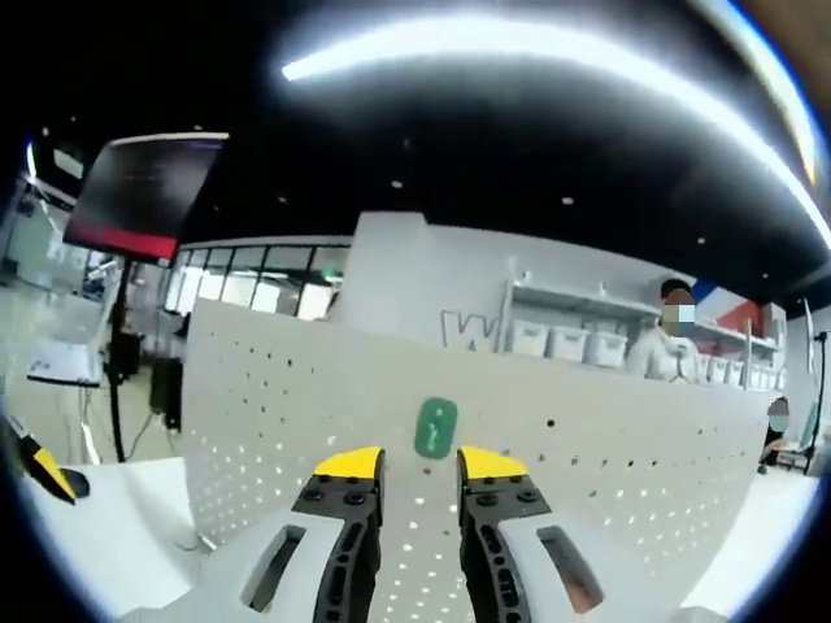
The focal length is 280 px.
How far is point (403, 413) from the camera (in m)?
0.184
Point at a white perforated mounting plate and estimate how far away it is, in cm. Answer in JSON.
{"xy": [610, 454], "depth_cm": 14.6}
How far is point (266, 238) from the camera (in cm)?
412.9
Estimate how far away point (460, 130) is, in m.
1.744
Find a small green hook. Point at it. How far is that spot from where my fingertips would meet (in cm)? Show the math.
Where the fingertips would meet: pixel (442, 433), depth ≈ 12.8 cm
Small green hook: pixel (435, 428), depth ≈ 17.8 cm
Forward = object depth - fingertip depth = 17.8 - 12.8 = 5.0 cm
Right of the fingertips ≈ -0.1 cm
Down from the fingertips ≈ 1.8 cm
Distance = sqrt(forward^2 + right^2 + down^2) = sqrt(5.0^2 + (-0.1)^2 + 1.8^2) = 5.3 cm
